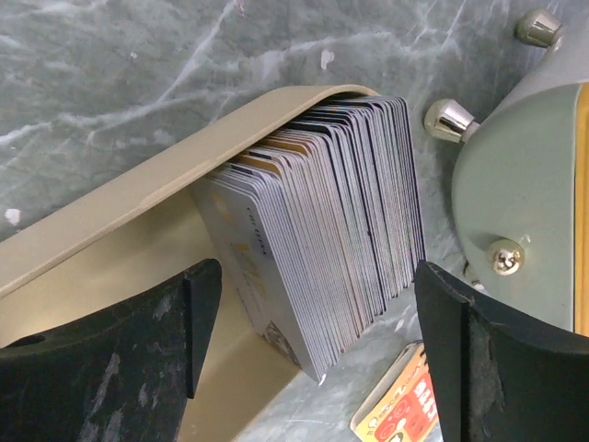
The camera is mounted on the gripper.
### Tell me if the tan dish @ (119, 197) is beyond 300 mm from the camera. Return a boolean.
false

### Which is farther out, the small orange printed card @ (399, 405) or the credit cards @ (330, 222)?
the small orange printed card

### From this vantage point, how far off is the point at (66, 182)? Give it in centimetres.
14.1 cm

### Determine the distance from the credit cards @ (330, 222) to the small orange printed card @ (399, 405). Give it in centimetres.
22.4 cm

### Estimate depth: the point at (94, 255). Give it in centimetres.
14.8 cm

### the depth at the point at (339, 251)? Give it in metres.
0.143 m

